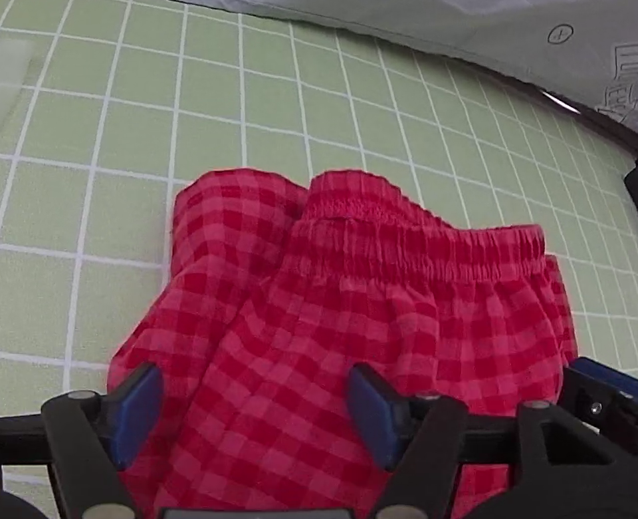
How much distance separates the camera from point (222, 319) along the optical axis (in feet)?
0.555

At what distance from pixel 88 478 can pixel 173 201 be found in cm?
17.4

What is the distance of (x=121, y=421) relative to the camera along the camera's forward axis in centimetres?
9.7

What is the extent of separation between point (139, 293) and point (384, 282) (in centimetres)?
10.0

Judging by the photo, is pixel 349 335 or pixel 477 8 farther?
pixel 477 8

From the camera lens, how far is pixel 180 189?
22.9cm

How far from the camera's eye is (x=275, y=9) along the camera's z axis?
31.6 cm

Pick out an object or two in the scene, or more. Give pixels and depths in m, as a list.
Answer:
- green grid sheet (190, 92): 0.259 m

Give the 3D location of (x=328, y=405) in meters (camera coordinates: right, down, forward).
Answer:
(0.004, 0.048, 0.159)

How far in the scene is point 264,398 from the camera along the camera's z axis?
0.520ft

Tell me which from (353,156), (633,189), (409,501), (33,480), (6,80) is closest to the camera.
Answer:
(409,501)

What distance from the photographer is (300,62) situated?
0.315m

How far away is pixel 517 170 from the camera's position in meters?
0.380

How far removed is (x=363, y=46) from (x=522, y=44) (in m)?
0.141

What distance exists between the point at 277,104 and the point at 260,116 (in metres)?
0.018

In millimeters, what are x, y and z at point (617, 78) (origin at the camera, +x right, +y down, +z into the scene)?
(306, -176, 408)

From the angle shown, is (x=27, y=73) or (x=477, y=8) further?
(x=477, y=8)

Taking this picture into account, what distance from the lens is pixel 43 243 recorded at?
7.31 inches
